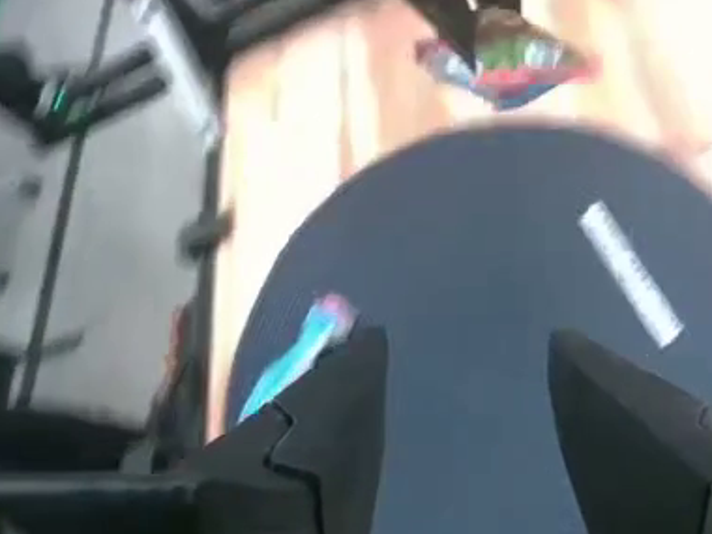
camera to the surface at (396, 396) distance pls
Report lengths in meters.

0.398 m

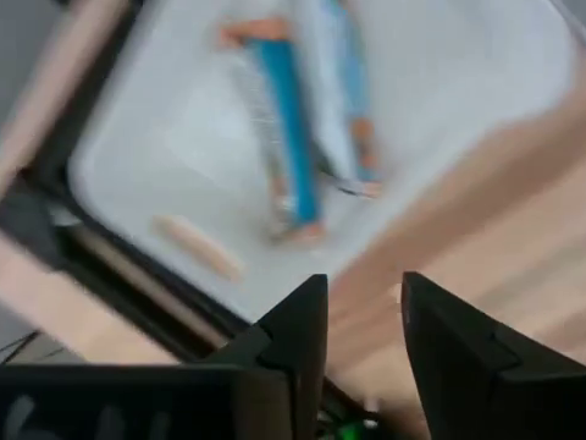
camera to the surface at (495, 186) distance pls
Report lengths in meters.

0.237 m

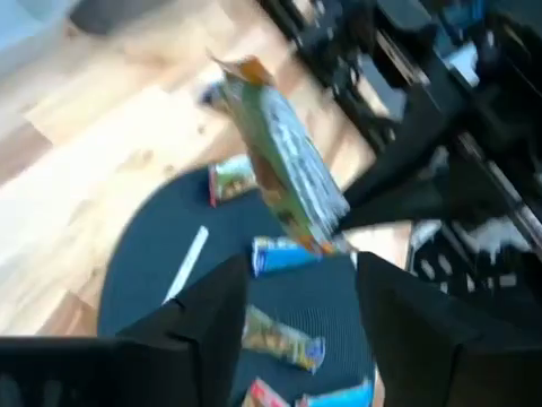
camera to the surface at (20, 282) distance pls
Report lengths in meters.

0.265 m

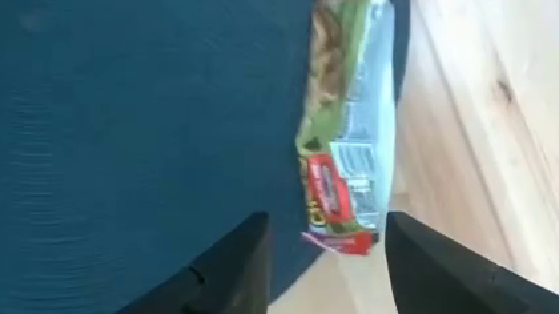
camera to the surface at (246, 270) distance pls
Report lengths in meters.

0.074 m

